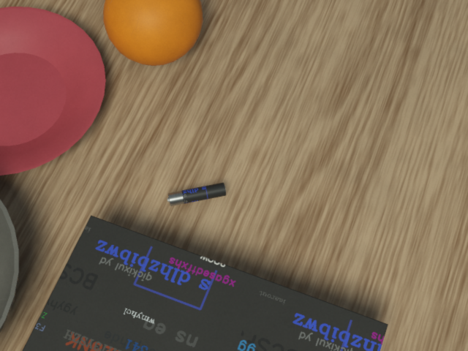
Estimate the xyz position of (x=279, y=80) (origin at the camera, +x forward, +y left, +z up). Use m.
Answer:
(0.651, -0.038, 0.080)

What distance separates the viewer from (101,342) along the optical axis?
0.51 m

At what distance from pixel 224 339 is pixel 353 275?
12.1 centimetres

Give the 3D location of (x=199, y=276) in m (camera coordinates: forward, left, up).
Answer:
(0.527, 0.024, -0.068)

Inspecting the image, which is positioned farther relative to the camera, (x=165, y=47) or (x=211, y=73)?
(x=211, y=73)

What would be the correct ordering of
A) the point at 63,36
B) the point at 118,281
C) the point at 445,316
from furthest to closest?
the point at 63,36 → the point at 445,316 → the point at 118,281

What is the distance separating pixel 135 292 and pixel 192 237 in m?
0.08

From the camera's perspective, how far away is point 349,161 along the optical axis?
2.028 feet

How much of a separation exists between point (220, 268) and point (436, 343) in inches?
6.52

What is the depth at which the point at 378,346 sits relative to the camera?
1.662 feet

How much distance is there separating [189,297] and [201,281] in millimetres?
14

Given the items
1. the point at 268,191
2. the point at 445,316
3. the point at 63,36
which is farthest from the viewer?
the point at 63,36

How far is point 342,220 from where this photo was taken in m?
0.60

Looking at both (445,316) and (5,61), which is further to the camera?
(5,61)

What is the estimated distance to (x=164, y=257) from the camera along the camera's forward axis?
53.3cm

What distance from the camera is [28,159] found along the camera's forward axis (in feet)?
1.97

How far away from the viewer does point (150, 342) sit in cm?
50.7

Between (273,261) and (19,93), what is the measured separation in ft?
0.83

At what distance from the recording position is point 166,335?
1.671 feet

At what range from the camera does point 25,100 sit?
63.7 centimetres

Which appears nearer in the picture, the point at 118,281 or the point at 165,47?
the point at 118,281

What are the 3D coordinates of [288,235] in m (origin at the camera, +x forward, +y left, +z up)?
(0.590, -0.041, -0.046)

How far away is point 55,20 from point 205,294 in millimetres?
281
